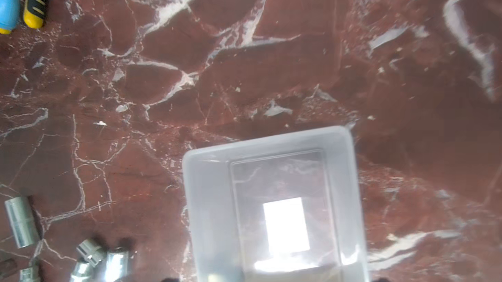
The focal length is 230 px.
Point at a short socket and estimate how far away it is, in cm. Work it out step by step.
Pixel: (89, 249)
Edges: (82, 241), (100, 261)
Apparent size = √((100 − 82)² + (261 − 241)²) = 27 px
Physical size ≈ 2.5 cm
Distance from the camera = focal length × physical size / apparent size = 230 × 2.5 / 27 = 21.3 cm
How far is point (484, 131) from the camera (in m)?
0.20
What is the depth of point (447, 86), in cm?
20.1
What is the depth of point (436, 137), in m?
0.20
